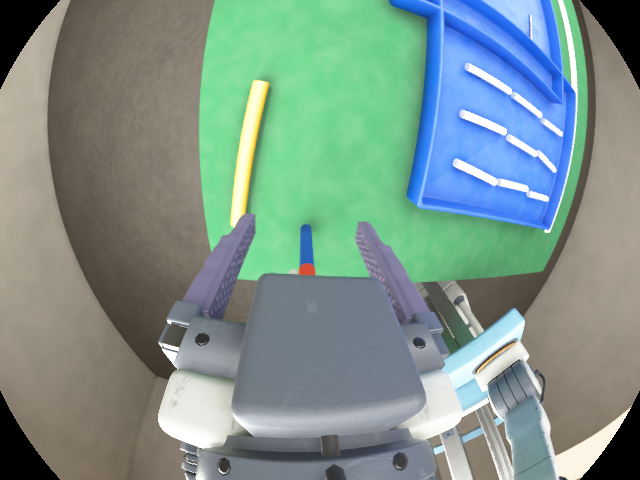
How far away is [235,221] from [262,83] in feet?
0.801

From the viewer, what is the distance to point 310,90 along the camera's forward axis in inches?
11.52

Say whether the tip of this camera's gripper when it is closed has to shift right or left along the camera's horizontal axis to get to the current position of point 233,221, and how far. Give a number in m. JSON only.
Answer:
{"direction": "left", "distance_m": 0.149}

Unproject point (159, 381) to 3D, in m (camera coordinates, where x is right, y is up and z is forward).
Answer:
(-2.666, -2.351, 2.263)

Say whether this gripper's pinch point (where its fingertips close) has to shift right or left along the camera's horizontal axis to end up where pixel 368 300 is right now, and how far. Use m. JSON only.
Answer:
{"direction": "right", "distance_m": 0.021}

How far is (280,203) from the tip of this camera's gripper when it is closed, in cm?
23.6

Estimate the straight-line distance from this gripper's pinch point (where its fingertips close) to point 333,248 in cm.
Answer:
28.0

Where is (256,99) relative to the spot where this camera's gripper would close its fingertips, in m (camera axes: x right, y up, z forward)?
(-0.088, 0.207, 0.103)

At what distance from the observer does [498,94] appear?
0.892 feet

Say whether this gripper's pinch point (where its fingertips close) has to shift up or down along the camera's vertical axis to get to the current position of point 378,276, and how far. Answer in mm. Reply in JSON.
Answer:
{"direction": "down", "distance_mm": 31}

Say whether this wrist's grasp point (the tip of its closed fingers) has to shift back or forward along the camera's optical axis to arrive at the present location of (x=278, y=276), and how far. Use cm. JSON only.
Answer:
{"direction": "back", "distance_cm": 11.9}

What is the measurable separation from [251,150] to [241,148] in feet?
0.056

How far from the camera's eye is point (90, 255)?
1.169m

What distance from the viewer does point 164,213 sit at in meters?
1.088

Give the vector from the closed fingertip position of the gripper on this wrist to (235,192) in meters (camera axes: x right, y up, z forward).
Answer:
(-0.136, 0.072, 0.176)

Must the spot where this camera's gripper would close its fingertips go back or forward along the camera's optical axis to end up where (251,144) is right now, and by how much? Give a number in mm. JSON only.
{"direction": "forward", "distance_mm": 141}

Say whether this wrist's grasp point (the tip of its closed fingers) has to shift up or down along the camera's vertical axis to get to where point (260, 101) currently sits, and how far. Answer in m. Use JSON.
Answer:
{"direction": "up", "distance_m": 0.206}

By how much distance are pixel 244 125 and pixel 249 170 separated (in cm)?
7.8

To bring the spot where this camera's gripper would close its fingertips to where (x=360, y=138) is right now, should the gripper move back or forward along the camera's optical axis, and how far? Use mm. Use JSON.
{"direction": "forward", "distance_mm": 171}

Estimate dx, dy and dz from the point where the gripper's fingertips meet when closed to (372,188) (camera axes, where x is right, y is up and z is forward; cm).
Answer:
(11.0, 8.6, 21.8)
